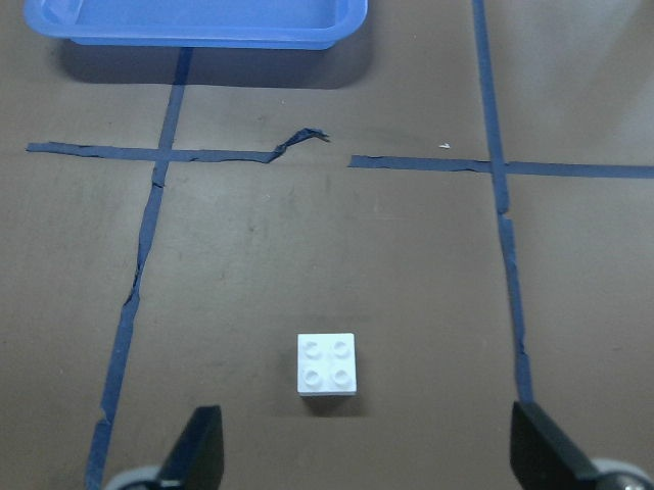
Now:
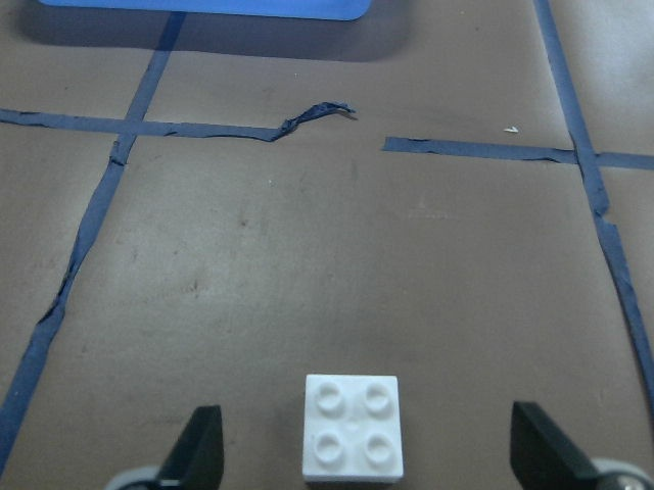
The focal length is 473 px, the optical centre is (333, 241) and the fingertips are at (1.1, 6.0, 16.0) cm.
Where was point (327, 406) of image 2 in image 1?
[311, 353]
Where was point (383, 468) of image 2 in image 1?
[344, 387]
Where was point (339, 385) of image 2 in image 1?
[318, 341]
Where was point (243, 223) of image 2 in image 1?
[251, 229]
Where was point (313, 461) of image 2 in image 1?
[303, 384]
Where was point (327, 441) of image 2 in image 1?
[311, 373]
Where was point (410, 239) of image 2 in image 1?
[367, 236]
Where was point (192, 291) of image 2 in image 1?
[221, 280]
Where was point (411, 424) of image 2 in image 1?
[364, 359]
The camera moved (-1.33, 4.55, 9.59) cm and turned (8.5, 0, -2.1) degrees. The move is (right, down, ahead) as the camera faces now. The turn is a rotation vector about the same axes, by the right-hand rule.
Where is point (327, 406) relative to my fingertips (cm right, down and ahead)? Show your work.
Match in image 1: (311, 353)
Lens distortion: small, but the shift is too small to rely on once the turn is undone
Depth by eye ~ 15.5 cm
Right of the camera = (x - centre x) * depth / focal length = (327 - 333) * 15.5 / 473 = -0.2 cm
Down from the camera = (y - centre y) * depth / focal length = (406 - 241) * 15.5 / 473 = 5.4 cm
From the fingertips = (right, down, depth) - fingertips = (-0.2, 5.4, 15.5) - (1.1, 6.0, 16.0) = (-1.3, -0.6, -0.5) cm
Is that point where the fingertips would close? yes
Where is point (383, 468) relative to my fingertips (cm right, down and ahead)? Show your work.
Match in image 1: (344, 387)
Lens distortion: small
Corrected for the turn = (344, 387) rotated by (-8.5, 0, 2.1) degrees = (338, 468)
Disparity in x = 338 - 383 = -45 px
Pixels from centre = 338 - 333 = 5 px
Depth = (focal length * move right - pixels from centre * move ahead) / disparity = (473 * (-1.33) - 5 * 9.59) / (-45) = (-629.09 - 47.95) / (-45) = -677.04 / (-45) = 15.0 cm
Right of the camera = (x - centre x) * depth / focal length = (383 - 333) * 15.0 / 473 = 1.6 cm
Down from the camera = (y - centre y) * depth / focal length = (468 - 241) * 15.0 / 473 = 7.2 cm
From the fingertips = (right, down, depth) - fingertips = (1.6, 7.2, 15.0) - (1.1, 6.0, 16.0) = (0.5, 1.2, -1.0) cm
Is that point where the fingertips would close? maybe
